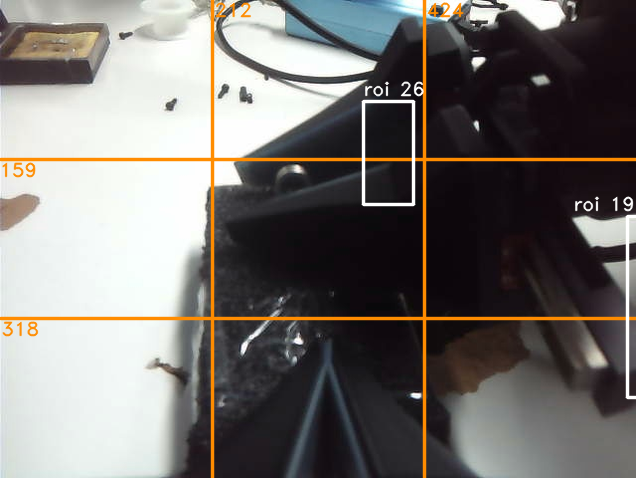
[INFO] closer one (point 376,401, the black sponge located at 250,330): point 376,401
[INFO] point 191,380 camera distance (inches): 6.4
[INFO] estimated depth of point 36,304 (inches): 7.1
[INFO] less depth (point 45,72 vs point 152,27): point 45,72
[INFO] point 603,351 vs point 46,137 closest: point 603,351
